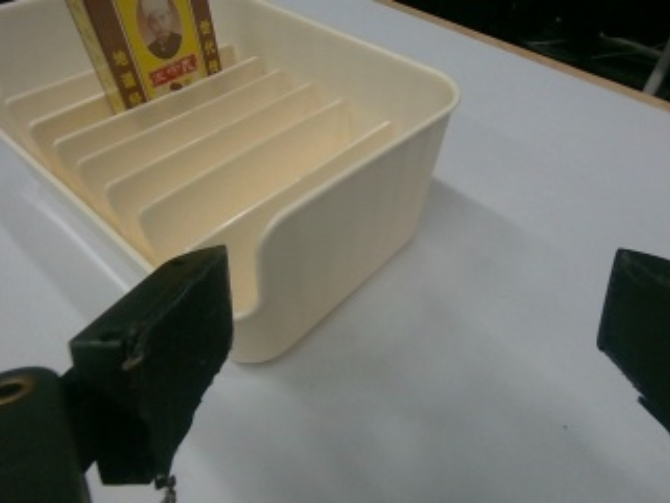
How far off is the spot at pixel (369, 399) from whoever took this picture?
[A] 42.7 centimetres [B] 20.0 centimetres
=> B
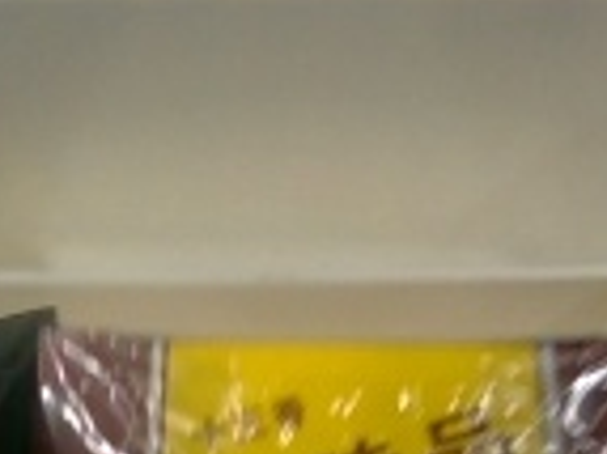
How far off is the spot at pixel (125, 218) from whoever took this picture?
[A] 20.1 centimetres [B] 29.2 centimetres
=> A
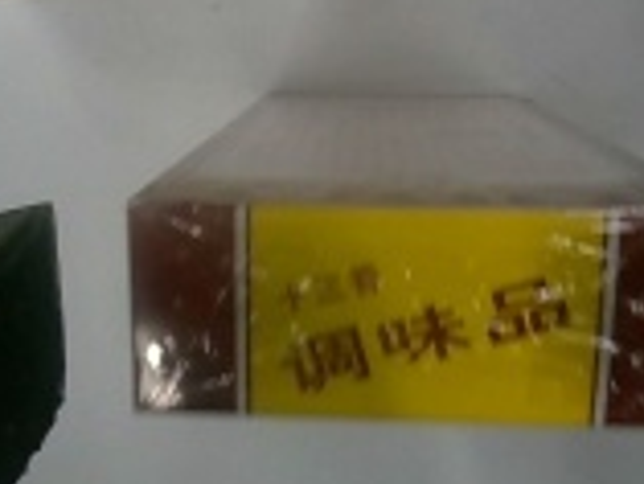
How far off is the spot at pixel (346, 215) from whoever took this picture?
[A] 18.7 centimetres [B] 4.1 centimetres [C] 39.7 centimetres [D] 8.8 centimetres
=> D
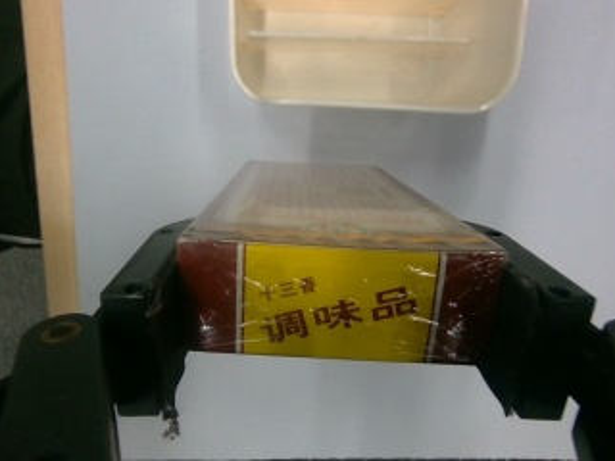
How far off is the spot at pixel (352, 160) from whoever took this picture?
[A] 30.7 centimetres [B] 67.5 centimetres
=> A
